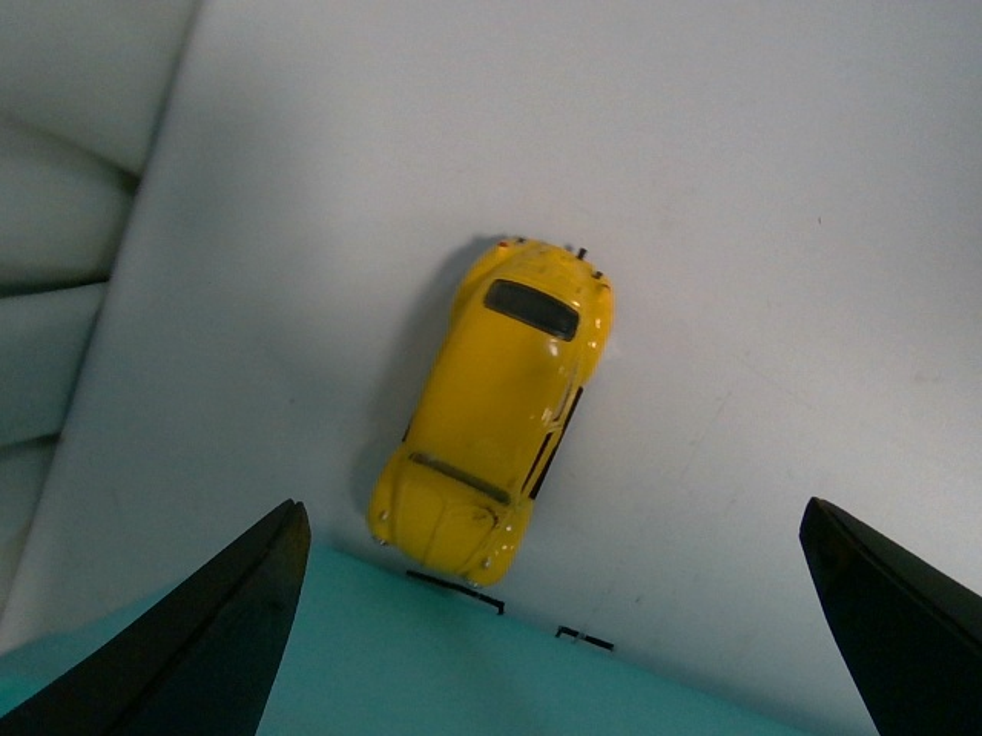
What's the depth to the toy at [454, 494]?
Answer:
169 mm
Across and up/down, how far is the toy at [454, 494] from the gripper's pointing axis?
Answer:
19 mm to the left, then 43 mm down
